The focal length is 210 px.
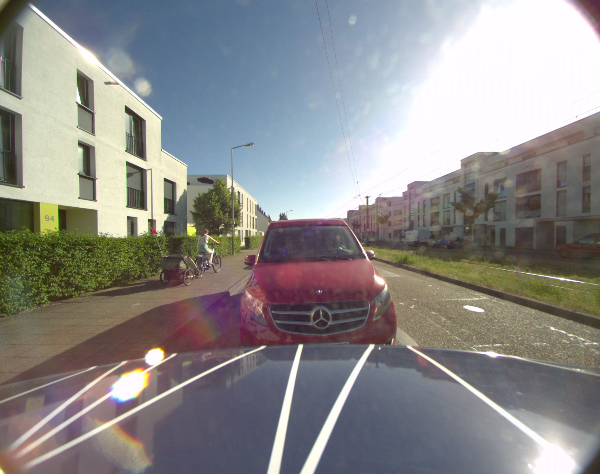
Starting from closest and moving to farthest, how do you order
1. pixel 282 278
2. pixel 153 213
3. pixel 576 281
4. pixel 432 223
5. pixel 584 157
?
pixel 282 278 < pixel 576 281 < pixel 153 213 < pixel 584 157 < pixel 432 223

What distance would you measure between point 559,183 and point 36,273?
35.4 metres

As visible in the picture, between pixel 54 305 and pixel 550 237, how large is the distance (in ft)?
107

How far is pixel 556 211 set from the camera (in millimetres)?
20791

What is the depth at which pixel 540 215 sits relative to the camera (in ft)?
72.4

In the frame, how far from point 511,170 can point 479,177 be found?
4.34 metres

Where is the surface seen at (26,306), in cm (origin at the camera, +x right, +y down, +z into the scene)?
(-532, 130, 409)

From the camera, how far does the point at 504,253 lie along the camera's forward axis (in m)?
19.3

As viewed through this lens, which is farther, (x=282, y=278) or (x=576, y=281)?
(x=576, y=281)

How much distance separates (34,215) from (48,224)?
1.49ft

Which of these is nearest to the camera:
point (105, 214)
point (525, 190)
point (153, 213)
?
point (105, 214)

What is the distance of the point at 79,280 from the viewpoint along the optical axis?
16.4 ft

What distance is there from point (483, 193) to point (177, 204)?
36672 mm

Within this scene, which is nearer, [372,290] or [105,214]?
[372,290]

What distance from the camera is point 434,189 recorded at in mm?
42645

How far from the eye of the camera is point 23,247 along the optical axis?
158 inches

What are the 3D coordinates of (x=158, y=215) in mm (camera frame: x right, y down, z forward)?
(-8967, -1473, 13245)

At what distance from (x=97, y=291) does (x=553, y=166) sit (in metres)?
35.2

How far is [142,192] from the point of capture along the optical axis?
12111 mm

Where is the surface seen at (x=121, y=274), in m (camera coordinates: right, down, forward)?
(-5.24, 1.02, 6.14)

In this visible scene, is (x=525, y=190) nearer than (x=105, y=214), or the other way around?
(x=105, y=214)

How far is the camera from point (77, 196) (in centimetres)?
843

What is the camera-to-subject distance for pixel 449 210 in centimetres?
3537
